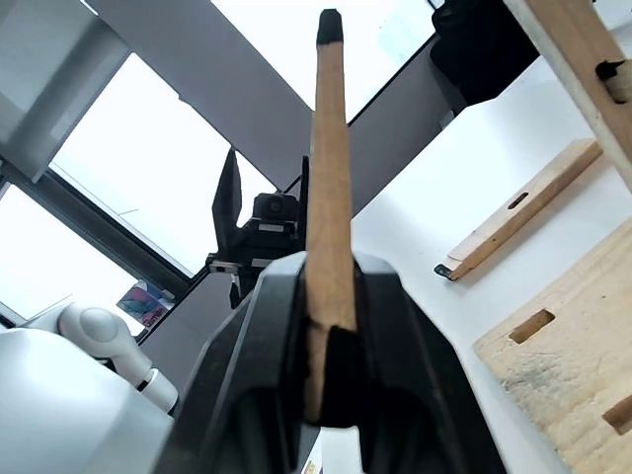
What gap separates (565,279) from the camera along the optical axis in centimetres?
24.6

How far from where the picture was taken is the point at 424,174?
2.549ft

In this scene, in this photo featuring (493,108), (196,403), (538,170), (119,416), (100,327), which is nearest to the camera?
(196,403)

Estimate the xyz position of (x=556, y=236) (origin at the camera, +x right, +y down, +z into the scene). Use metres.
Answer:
(0.246, -0.015, 0.316)

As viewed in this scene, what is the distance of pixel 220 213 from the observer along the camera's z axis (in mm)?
213

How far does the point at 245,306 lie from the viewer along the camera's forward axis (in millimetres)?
68

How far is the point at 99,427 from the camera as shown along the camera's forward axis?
0.21 meters

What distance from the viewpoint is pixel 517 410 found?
0.747 ft

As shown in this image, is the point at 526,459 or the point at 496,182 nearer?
the point at 526,459

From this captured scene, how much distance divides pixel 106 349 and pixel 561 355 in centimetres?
44.1

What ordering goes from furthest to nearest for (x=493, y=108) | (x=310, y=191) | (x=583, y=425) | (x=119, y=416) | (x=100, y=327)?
(x=493, y=108) → (x=100, y=327) → (x=119, y=416) → (x=583, y=425) → (x=310, y=191)

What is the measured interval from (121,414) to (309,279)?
0.24 metres

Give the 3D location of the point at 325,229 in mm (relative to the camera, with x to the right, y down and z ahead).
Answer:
(1, -6, 79)

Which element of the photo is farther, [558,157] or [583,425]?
[558,157]

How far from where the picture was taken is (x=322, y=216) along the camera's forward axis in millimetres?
81

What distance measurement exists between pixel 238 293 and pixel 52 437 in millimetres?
146

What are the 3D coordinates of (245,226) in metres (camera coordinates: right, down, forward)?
(-0.062, -0.020, 0.243)

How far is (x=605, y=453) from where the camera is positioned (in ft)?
0.51

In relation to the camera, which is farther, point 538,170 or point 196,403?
point 538,170

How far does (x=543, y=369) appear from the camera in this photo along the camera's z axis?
0.21 meters

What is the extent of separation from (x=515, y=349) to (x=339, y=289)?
0.759ft

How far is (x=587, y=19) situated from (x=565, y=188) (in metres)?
0.22
